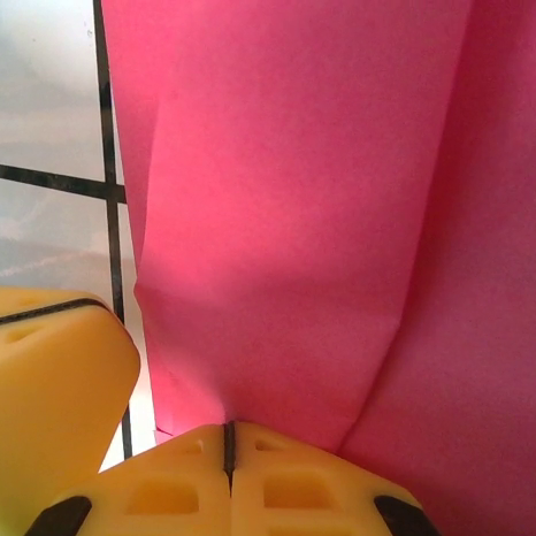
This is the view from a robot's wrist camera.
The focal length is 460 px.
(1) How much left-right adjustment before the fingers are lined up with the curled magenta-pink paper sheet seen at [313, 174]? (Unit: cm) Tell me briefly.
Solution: 1.1 cm to the right or so.
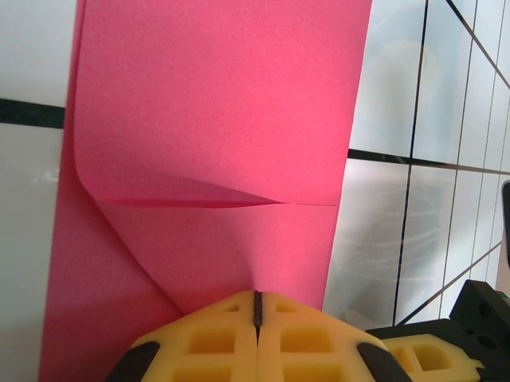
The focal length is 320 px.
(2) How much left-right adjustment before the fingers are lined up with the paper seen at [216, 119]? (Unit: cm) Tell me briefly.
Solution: 1.1 cm to the left or so.
